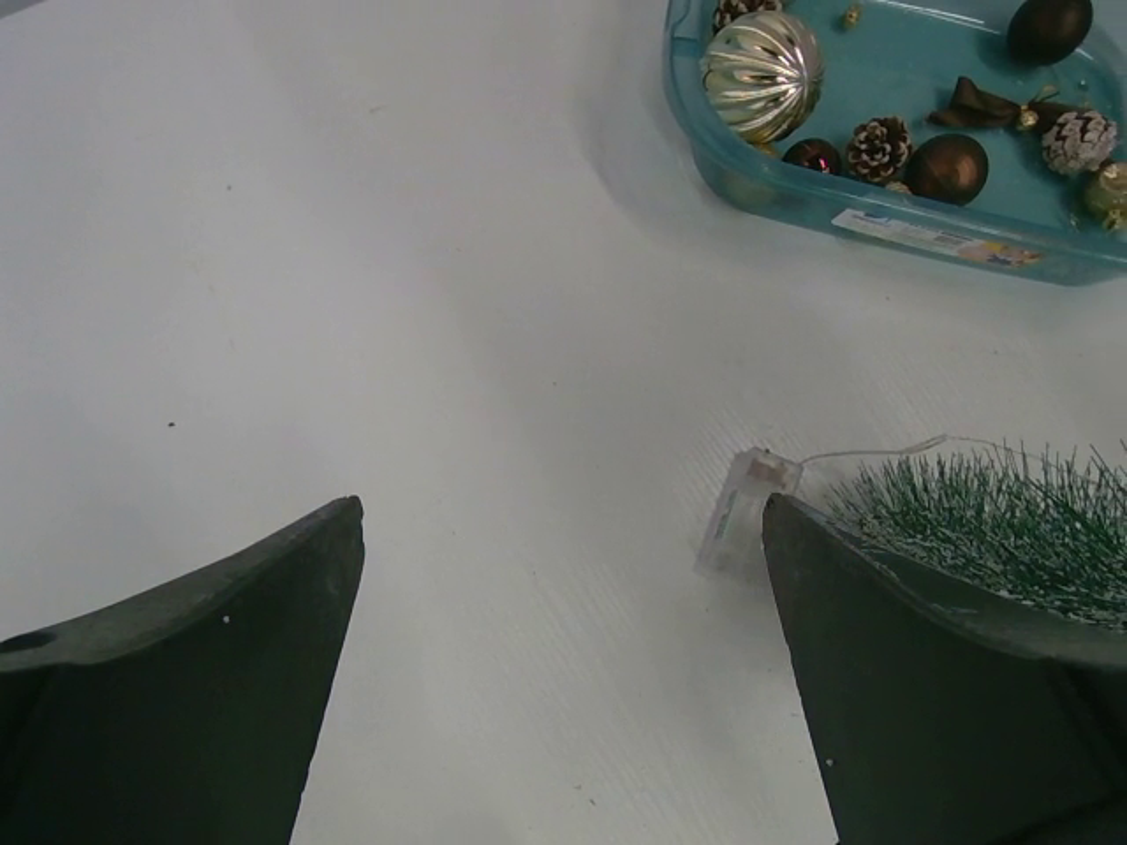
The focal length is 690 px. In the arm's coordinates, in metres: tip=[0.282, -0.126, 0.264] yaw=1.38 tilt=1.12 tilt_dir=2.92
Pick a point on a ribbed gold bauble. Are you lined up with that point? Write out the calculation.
Ribbed gold bauble: pixel (763, 73)
Where the gripper would land, going straight down: (542, 562)
Error right in the picture ≈ 0.129 m
Error up in the picture ≈ 0.283 m
Picture right, in the arm's axes = (cos(yaw), sin(yaw)) = (cos(1.38), sin(1.38)) = (0.190, 0.982)
Picture up, in the arm's axes = (-sin(yaw), cos(yaw)) = (-0.982, 0.190)
Move = error right · picture right + error up · picture up = 0.129 · (0.190, 0.982) + 0.283 · (-0.982, 0.190) = (-0.253, 0.180) m
Target = tip + move = (0.282, -0.126) + (-0.253, 0.180) = (0.029, 0.054) m
Distance to move = √((-0.253)² + 0.180²) = 0.310 m
Lined up (within 0.02 m)? 0.310 ≥ 0.02, so no
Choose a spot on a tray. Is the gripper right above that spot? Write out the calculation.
Tray: pixel (846, 205)
Where the gripper would land, going straight down: (542, 562)
Error right in the picture ≈ 0.166 m
Error up in the picture ≈ 0.191 m
Picture right, in the arm's axes = (cos(yaw), sin(yaw)) = (cos(1.38), sin(1.38)) = (0.190, 0.982)
Picture up, in the arm's axes = (-sin(yaw), cos(yaw)) = (-0.982, 0.190)
Move = error right · picture right + error up · picture up = 0.166 · (0.190, 0.982) + 0.191 · (-0.982, 0.190) = (-0.156, 0.199) m
Target = tip + move = (0.282, -0.126) + (-0.156, 0.199) = (0.126, 0.073) m
Distance to move = √((-0.156)² + 0.199²) = 0.253 m
Lined up (within 0.02 m)? 0.253 ≥ 0.02, so no
